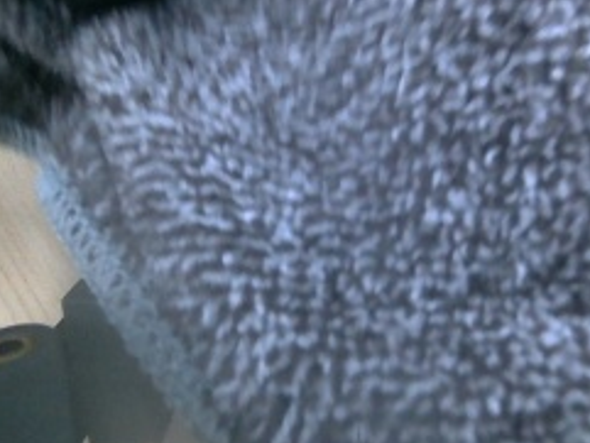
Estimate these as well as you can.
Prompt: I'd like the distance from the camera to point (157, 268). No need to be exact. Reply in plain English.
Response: Looks like 58 mm.

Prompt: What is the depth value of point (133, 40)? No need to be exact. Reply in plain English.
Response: Close to 68 mm.

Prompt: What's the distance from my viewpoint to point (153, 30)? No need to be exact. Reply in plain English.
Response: Looks like 69 mm.

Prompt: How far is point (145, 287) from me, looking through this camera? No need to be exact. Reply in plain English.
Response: It's about 58 mm away.

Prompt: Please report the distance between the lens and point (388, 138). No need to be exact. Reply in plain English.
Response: Its depth is about 64 mm.

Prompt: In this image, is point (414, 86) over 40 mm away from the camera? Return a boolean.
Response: true

